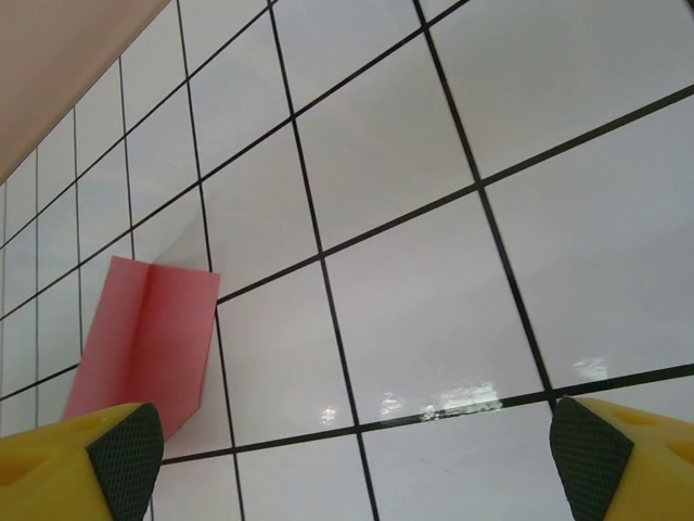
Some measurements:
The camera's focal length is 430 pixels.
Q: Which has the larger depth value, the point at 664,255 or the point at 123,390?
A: point at 123,390
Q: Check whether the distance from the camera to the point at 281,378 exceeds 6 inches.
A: Yes.
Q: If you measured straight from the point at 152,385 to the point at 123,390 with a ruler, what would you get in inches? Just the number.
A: 1.1
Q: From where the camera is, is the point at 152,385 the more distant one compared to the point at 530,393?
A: Yes.
